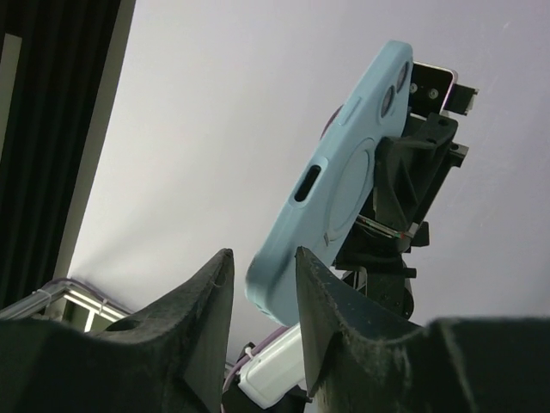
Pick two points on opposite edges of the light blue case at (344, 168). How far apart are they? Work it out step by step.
True size ≈ 14.6 cm
Edge pixels: (264, 312), (411, 51)
Size in pixels = √((411 − 264)² + (312 − 51)²) = 300 px
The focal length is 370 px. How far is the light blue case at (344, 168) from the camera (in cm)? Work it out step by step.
Distance from the camera = focal length × true size / size in pixels = 370 × 14.6 / 300 = 18.0 cm
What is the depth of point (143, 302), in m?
0.877
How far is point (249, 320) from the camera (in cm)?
82.1
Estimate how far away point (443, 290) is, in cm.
71.4
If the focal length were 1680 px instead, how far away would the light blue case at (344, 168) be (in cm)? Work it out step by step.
Distance from the camera = focal length × true size / size in pixels = 1680 × 14.6 / 300 = 81.8 cm
